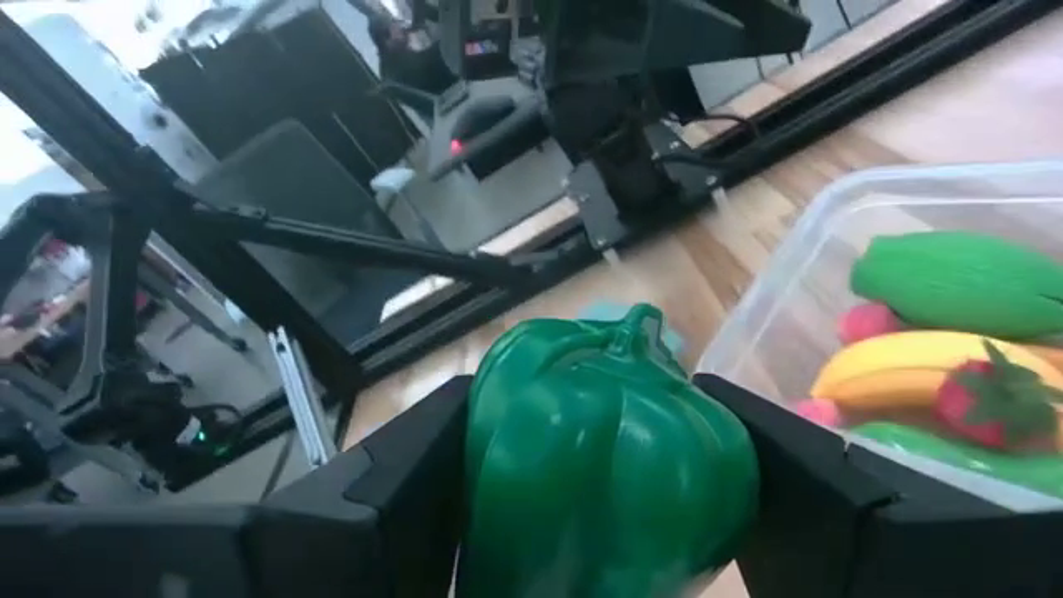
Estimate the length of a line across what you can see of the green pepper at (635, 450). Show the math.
Actual span: about 4.1 cm
Edges: (465, 450), (754, 450)
Span in the image = 754 - 465 = 289 px
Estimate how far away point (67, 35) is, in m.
3.146
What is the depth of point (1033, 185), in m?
0.240
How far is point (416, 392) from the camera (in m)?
0.514
